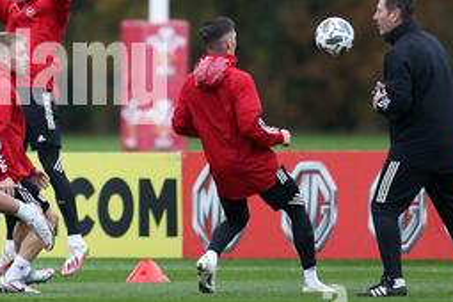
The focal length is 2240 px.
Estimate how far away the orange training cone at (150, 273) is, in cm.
1843.8
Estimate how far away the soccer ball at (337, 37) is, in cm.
1753.1
